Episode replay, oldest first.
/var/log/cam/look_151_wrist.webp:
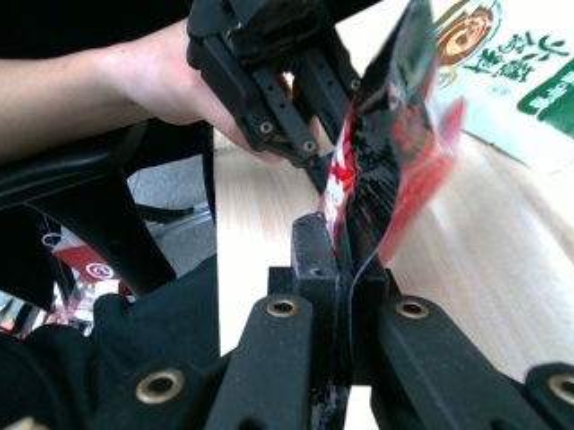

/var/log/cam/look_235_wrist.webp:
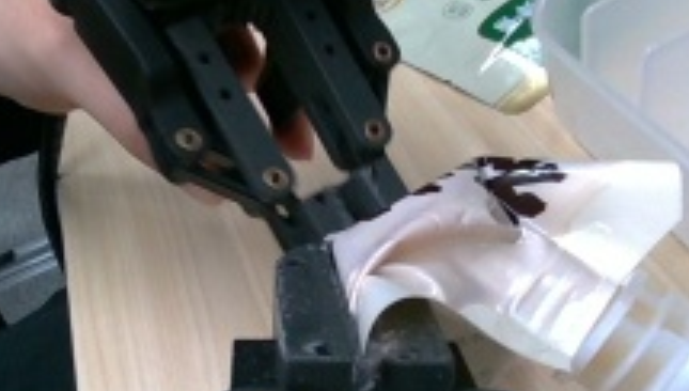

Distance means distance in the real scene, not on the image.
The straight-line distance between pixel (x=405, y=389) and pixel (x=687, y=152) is 6 in.
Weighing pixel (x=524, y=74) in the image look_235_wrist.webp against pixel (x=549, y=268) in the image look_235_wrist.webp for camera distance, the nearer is pixel (x=549, y=268) in the image look_235_wrist.webp.
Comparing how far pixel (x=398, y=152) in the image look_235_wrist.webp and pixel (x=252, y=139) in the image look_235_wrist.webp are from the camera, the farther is pixel (x=398, y=152) in the image look_235_wrist.webp.
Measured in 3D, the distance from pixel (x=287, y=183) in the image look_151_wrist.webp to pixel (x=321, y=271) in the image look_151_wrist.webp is 9 in.
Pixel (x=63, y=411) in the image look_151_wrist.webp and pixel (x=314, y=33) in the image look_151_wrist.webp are 11 in apart.
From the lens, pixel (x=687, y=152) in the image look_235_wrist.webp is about 8 in away.
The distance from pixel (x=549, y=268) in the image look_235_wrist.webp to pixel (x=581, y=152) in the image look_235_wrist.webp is 8 in.
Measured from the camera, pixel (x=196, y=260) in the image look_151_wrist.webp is 49 in away.
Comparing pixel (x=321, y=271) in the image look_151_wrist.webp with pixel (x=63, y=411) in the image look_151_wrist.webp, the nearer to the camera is pixel (x=321, y=271) in the image look_151_wrist.webp.
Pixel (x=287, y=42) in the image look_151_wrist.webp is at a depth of 8 in.
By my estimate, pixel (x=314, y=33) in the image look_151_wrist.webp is 8 in from the camera.
